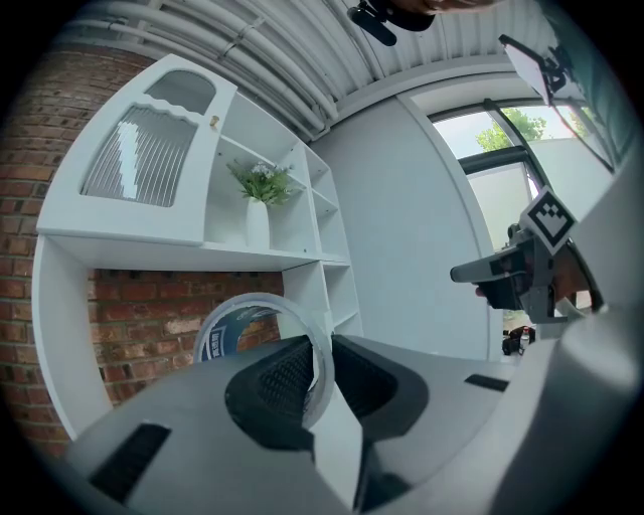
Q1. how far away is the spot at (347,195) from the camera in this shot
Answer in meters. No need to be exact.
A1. The spot at (347,195) sits about 1.21m away.

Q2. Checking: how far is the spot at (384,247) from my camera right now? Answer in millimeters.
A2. 1018mm from the camera.

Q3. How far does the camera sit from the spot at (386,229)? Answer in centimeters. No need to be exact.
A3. 102cm.

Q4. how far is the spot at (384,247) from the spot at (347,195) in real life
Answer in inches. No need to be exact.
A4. approx 21in

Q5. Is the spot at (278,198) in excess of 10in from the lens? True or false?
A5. True

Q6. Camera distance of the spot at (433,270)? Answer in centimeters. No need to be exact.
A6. Somewhere near 83cm.

